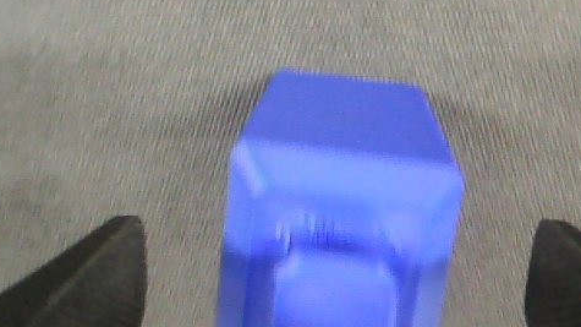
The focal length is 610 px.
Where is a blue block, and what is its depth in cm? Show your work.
Position in the image: (345, 197)
Endpoints: (226, 211), (454, 237)
Size in the image = sqrt((454 - 226)**2 + (237 - 211)**2) = 229 px
Physical size ~ 4.5 cm
Distance = focal length * physical size / size in the image = 610 * 4.5 / 229 = 12.0 cm
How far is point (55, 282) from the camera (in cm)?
8.8
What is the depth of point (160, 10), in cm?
18.1
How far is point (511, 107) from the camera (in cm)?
18.3
